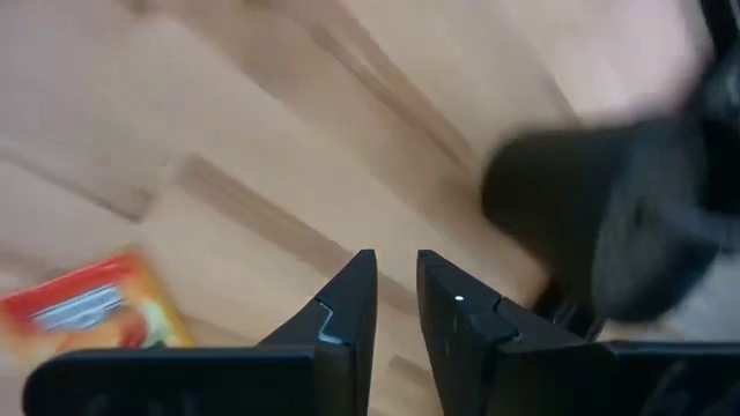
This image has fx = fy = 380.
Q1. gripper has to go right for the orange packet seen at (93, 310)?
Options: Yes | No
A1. No

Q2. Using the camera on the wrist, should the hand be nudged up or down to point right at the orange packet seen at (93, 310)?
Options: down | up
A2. down

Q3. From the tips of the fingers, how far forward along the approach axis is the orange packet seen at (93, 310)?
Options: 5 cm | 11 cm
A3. 5 cm

